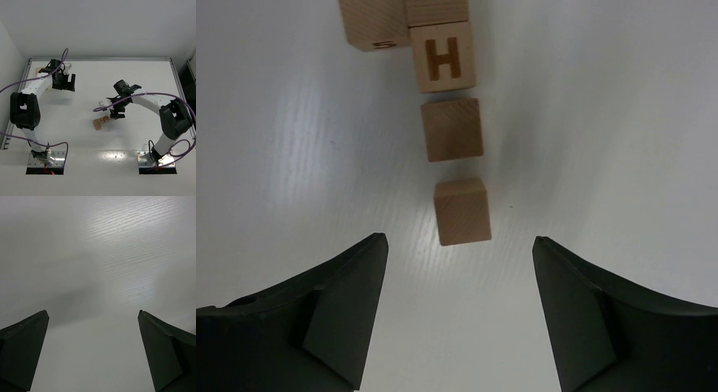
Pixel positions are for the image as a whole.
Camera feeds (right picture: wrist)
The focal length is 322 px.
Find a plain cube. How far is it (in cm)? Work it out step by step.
Position in the image: (462, 212)
Opposite edges: (436, 214), (488, 207)
Span in the image = √((488 − 436)² + (214 − 207)²) = 52 px
True span ≈ 2.8 cm
Distance from the camera = focal length × true span ÷ span in the image = 322 × 2.8 ÷ 52 = 17.3 cm
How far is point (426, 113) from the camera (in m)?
0.16
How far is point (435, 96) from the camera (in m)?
0.19
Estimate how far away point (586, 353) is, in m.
0.09
